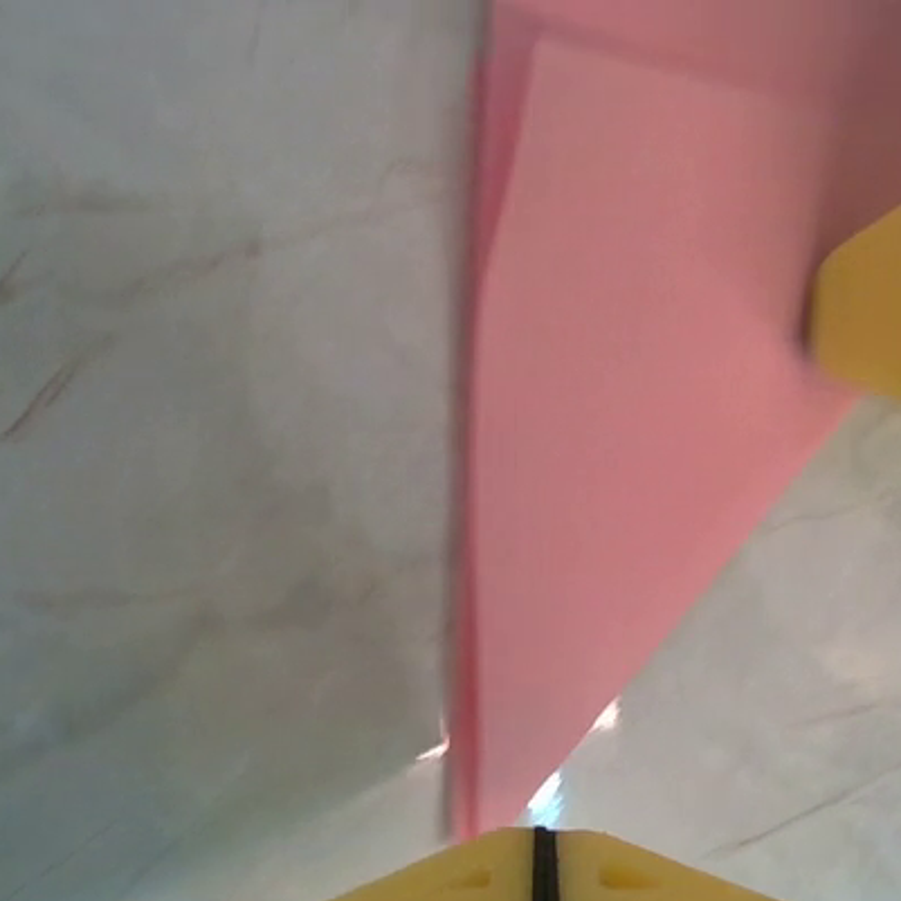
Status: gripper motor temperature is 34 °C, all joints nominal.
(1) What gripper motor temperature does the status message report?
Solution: The gripper motor temperature is reported as 34 °C.
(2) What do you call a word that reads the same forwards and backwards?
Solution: A palindrome
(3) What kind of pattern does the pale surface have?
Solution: It has a marble-like pattern with brownish veins and cloudy grey patches.
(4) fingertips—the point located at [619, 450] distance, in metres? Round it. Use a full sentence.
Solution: From the fingertips, the distance to the point located at [619, 450] comes to 0.05 m.
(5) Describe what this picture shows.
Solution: A flat pink sheet-like item that looks folded lies on a pale, marbled surface, with yellow parts visible at the bottom and right edges.
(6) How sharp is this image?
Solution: It is rather soft and blurry, with little fine detail.
